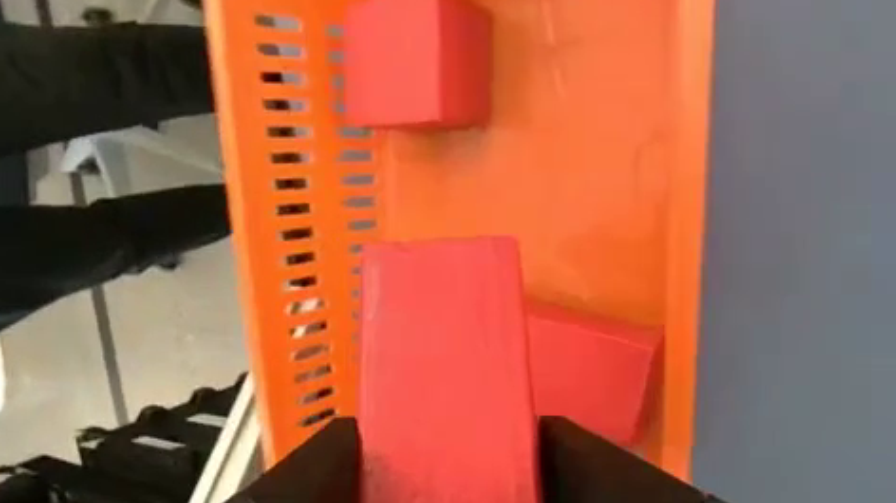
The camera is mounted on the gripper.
Operator: How far away from the fingertips is the red block at (450, 492)? Give it in inches. Just the number.
Robot: 0.8
